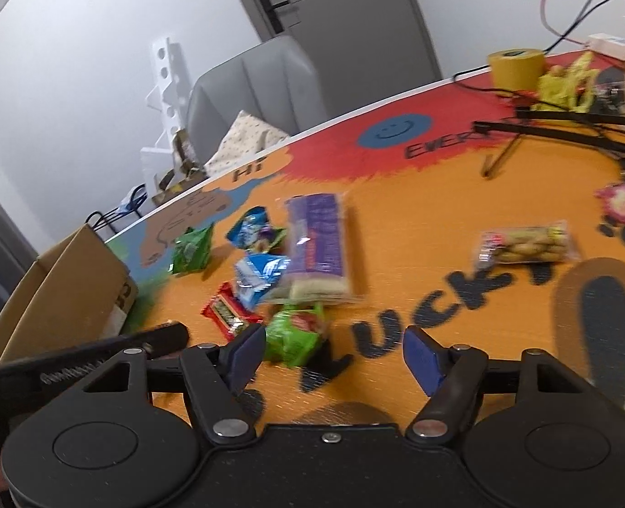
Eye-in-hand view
[request] Measured from the camera, is point (406, 495) farther than the light green packet seen at (294, 335)? (Y/N)
[reply] N
[request] Measured from the camera, is point (605, 258) farther than the yellow tape roll seen at (517, 69)? (Y/N)
[reply] N
[request] Measured from the camera, is point (161, 115) farther than point (315, 217)? (Y/N)
[reply] Y
